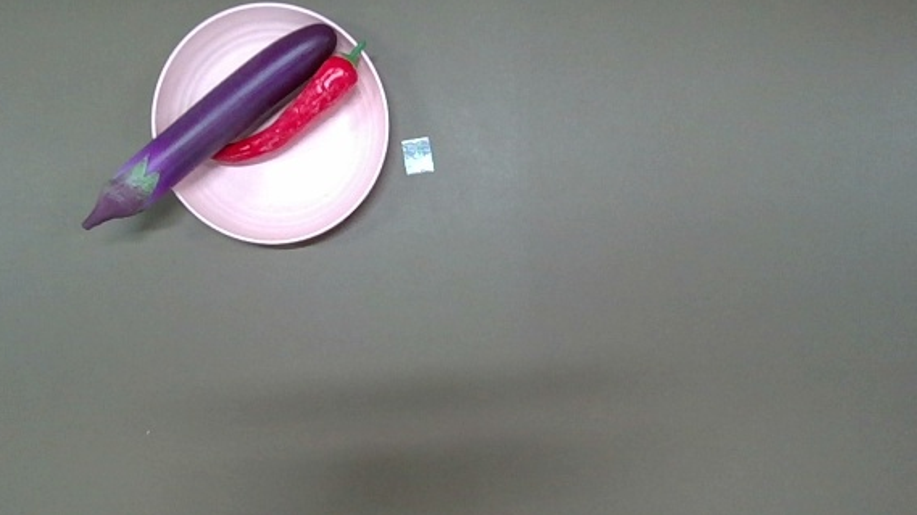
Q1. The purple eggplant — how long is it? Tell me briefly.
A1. I'd say 25.6 centimeters.

